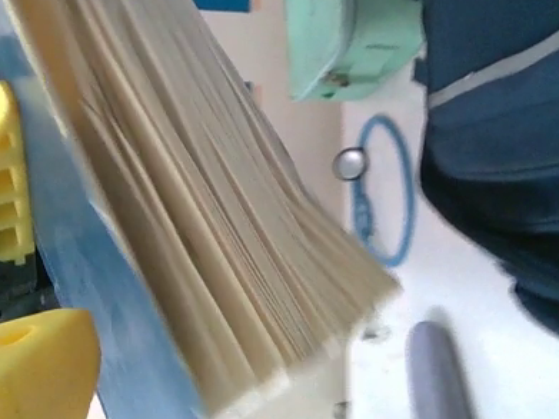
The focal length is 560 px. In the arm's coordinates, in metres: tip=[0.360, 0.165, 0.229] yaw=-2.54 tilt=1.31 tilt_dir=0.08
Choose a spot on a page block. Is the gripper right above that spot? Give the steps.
Page block: pixel (170, 153)
Spot straight below the gripper: (345, 340)
Error right in the picture ≈ -0.012 m
Error up in the picture ≈ 0.032 m
Picture right, in the arm's axes = (cos(yaw), sin(yaw)) = (cos(-2.54), sin(-2.54)) = (-0.824, -0.566)
Picture up, in the arm's axes = (-sin(yaw), cos(yaw)) = (0.566, -0.824)
Move = error right · picture right + error up · picture up = -0.012 · (-0.824, -0.566) + 0.032 · (0.566, -0.824) = (0.028, -0.020) m
Goal = tip + move = (0.360, 0.165) + (0.028, -0.020) = (0.388, 0.145) m
Length of the move = √(0.028² + (-0.020)²) = 0.034 m
Lined up (within 0.02 m)? 0.034 ≥ 0.02, so no
